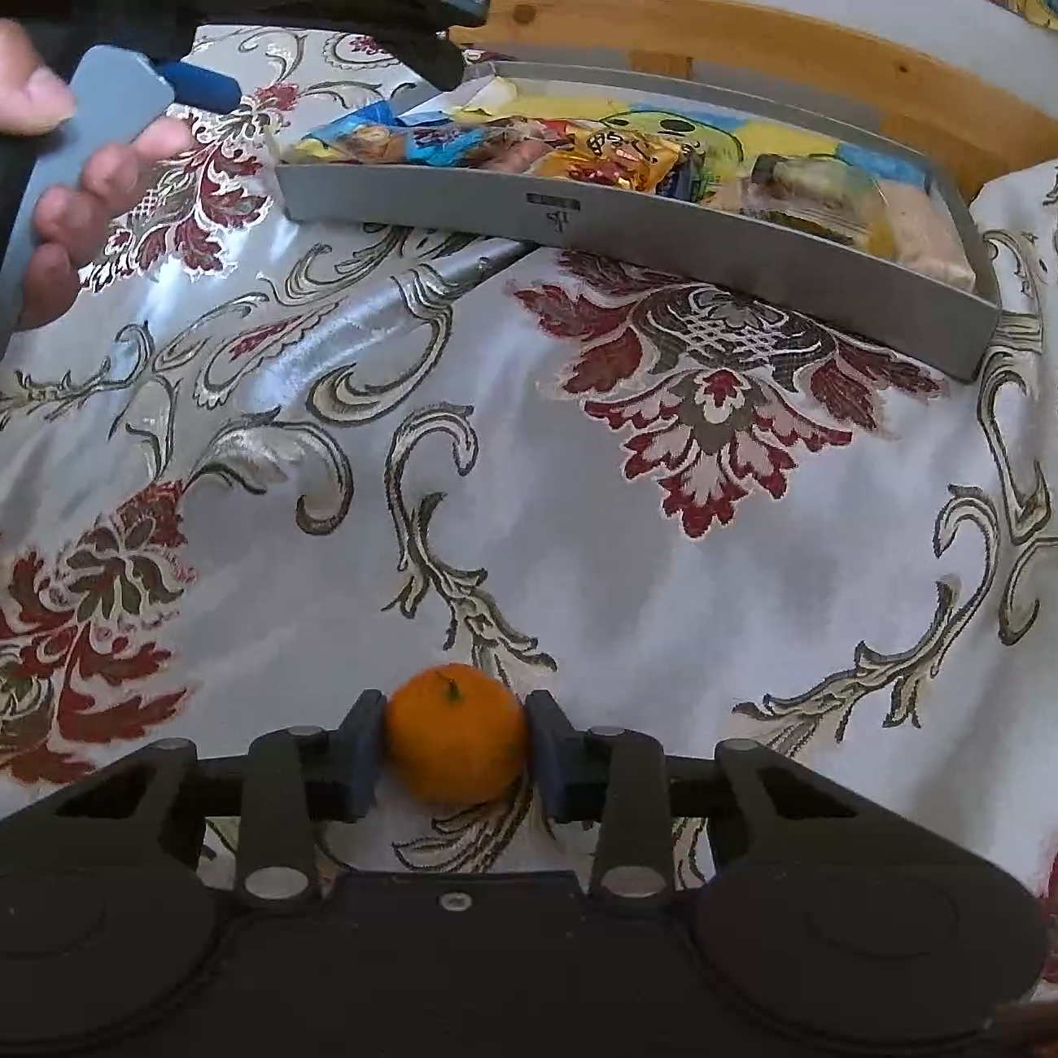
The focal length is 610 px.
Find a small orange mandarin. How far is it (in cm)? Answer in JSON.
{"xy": [456, 729], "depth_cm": 11.9}
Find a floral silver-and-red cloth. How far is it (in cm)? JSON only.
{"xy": [293, 468], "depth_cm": 21.0}
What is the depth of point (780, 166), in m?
0.174
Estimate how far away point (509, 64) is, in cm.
36.4
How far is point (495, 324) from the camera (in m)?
0.218
